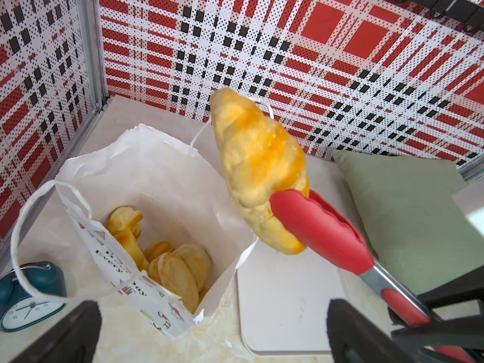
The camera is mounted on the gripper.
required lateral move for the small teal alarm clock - left
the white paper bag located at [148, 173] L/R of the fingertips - left
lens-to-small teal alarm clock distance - 0.342 m
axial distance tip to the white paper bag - 0.277 m
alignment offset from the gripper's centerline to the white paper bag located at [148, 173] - 0.100 m left and 0.077 m down
